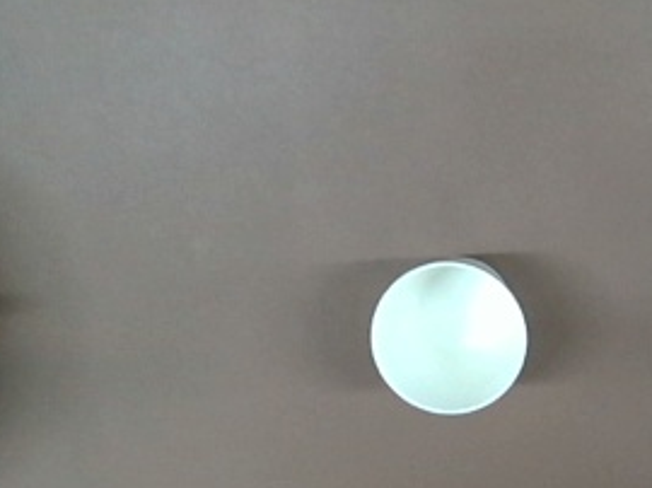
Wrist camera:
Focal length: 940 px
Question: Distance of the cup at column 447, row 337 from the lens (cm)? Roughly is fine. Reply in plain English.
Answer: That's 50 cm.

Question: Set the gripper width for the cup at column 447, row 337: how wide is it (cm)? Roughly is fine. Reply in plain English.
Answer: I'd put it at 8 cm.

